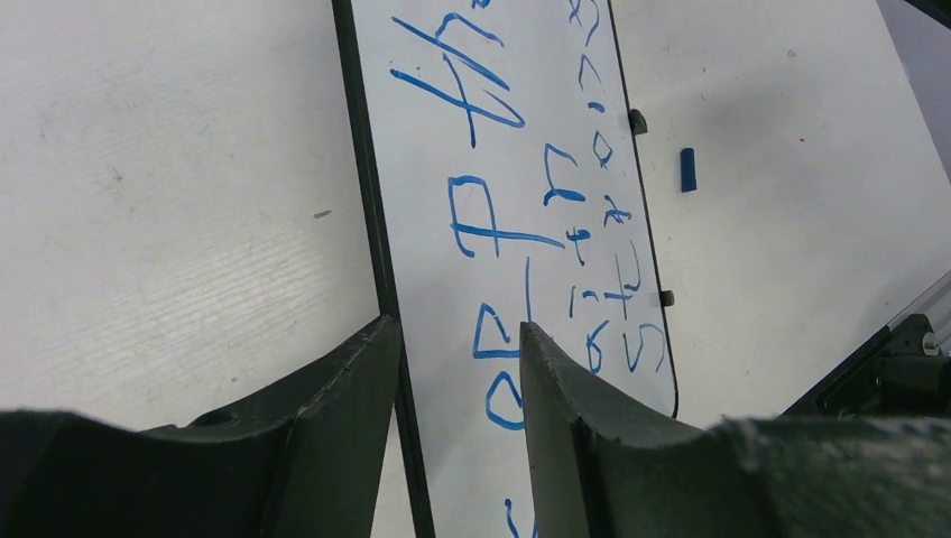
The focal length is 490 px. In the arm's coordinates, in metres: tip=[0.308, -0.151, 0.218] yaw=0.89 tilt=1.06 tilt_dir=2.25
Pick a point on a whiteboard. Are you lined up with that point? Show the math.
Whiteboard: pixel (506, 165)
Spot straight below the gripper: (430, 331)
Error right in the image: about 0.047 m
Error up in the image: about 0.082 m
Image right, in the arm's axes = (cos(yaw), sin(yaw)) = (cos(0.89), sin(0.89)) = (0.629, 0.777)
Image up, in the arm's axes = (-sin(yaw), cos(yaw)) = (-0.777, 0.629)
Move = error right * image right + error up * image up = 0.047 * (0.629, 0.777) + 0.082 * (-0.777, 0.629) = (-0.034, 0.088) m
Goal = tip + move = (0.308, -0.151) + (-0.034, 0.088) = (0.274, -0.063) m
Distance to move = sqrt((-0.034)^2 + 0.088^2) = 0.094 m
Lined up (within 0.02 m)? 0.094 >= 0.02, so no
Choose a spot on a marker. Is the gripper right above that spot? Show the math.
Marker: pixel (688, 167)
Spot straight below the gripper: (430, 331)
Error right in the image: about 0.290 m
Error up in the image: about 0.157 m
Image right, in the arm's axes = (cos(yaw), sin(yaw)) = (cos(0.89), sin(0.89)) = (0.629, 0.777)
Image up, in the arm's axes = (-sin(yaw), cos(yaw)) = (-0.777, 0.629)
Move = error right * image right + error up * image up = 0.290 * (0.629, 0.777) + 0.157 * (-0.777, 0.629) = (0.060, 0.324) m
Goal = tip + move = (0.308, -0.151) + (0.060, 0.324) = (0.368, 0.173) m
Distance to move = sqrt(0.060^2 + 0.324^2) = 0.330 m
Lined up (within 0.02 m)? 0.330 >= 0.02, so no
